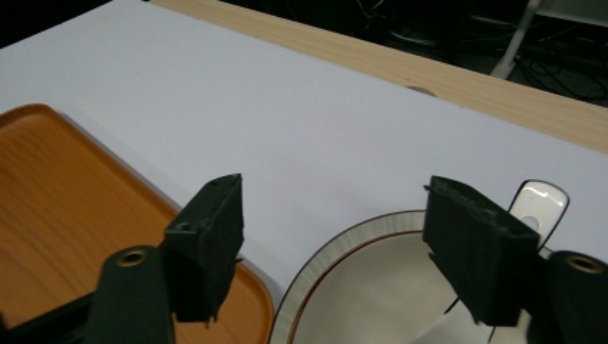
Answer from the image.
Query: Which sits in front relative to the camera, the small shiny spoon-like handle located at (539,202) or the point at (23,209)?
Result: small shiny spoon-like handle located at (539,202)
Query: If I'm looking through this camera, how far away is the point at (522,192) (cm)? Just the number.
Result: 13.3
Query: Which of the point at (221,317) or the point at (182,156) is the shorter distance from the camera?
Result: point at (221,317)
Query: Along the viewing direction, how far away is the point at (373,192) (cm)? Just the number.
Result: 24.3
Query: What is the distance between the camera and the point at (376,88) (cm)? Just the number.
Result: 32.7
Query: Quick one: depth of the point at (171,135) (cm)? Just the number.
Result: 31.0
